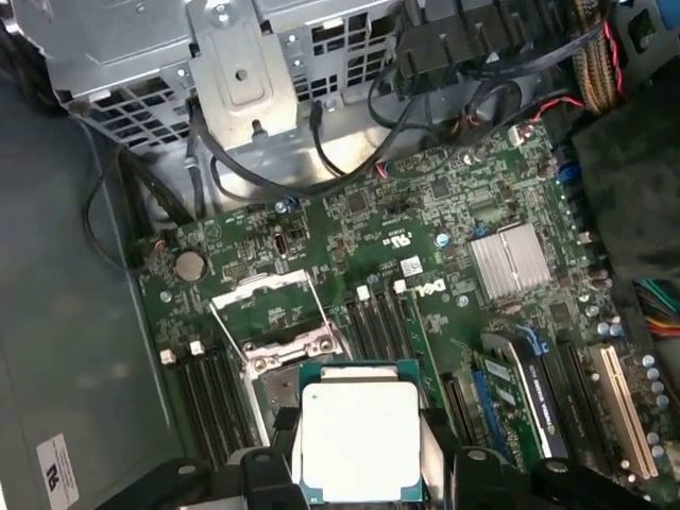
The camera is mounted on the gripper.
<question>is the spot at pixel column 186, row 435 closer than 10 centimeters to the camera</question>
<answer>No</answer>
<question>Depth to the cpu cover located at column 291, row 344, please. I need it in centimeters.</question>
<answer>~28.0 centimeters</answer>
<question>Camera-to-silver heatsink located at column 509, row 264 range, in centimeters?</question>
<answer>~27.8 centimeters</answer>
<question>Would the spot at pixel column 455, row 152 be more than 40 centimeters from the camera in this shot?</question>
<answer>No</answer>
